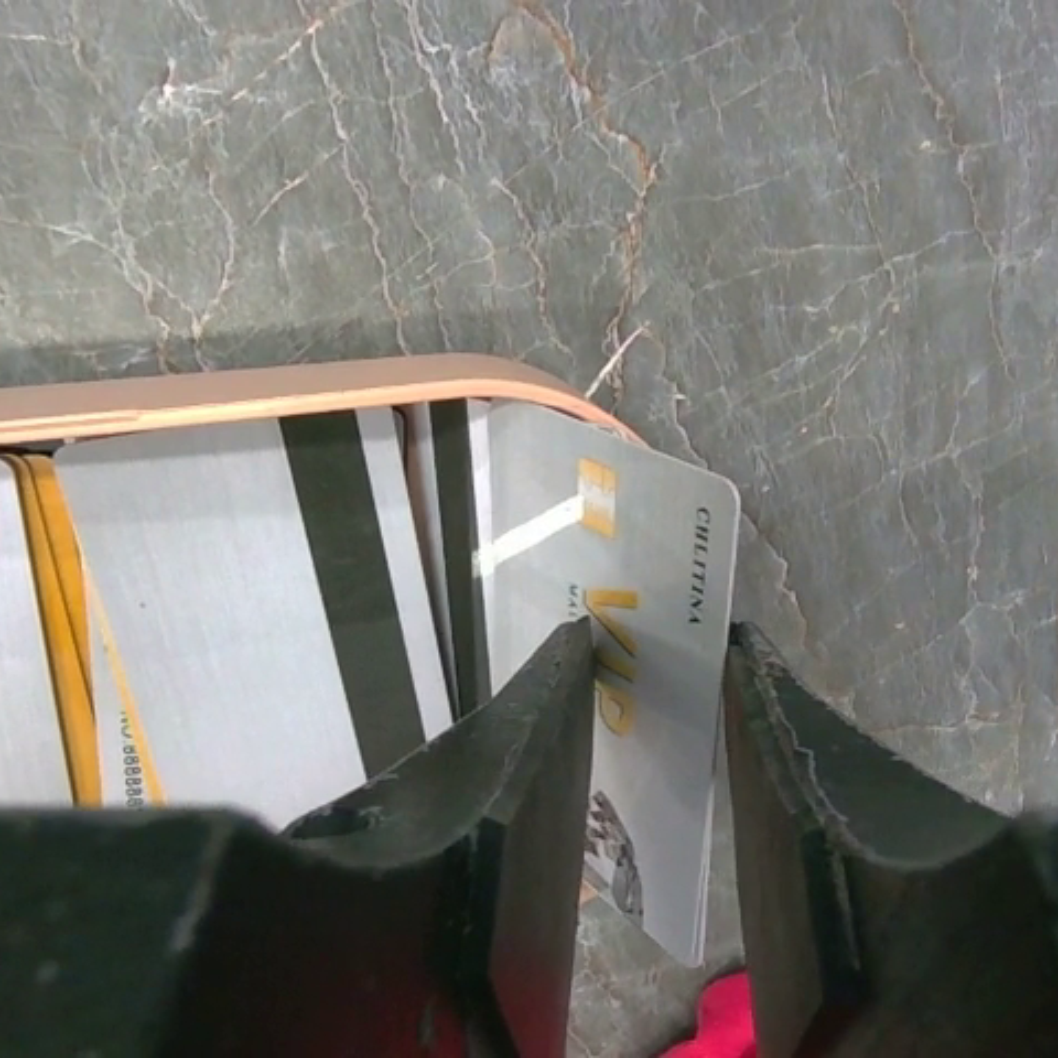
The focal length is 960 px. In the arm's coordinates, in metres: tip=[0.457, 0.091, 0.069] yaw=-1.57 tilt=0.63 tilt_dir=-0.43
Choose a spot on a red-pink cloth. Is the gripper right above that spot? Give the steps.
Red-pink cloth: at (721, 1003)
Spot straight below the gripper: (657, 639)
Offset right in the picture ≈ 0.032 m
Offset up in the picture ≈ -0.130 m
Picture right, in the arm's axes = (cos(yaw), sin(yaw)) = (cos(-1.57), sin(-1.57)) = (0.001, -1.000)
Picture up, in the arm's axes = (-sin(yaw), cos(yaw)) = (1.000, 0.001)
Move = offset right * picture right + offset up * picture up = 0.032 * (0.001, -1.000) + (-0.130) * (1.000, 0.001) = (-0.130, -0.032) m
Goal = tip + move = (0.457, 0.091) + (-0.130, -0.032) = (0.327, 0.059) m
Distance to move = sqrt((-0.130)^2 + (-0.032)^2) = 0.134 m
Lined up (within 0.02 m)? 0.134 >= 0.02, so no
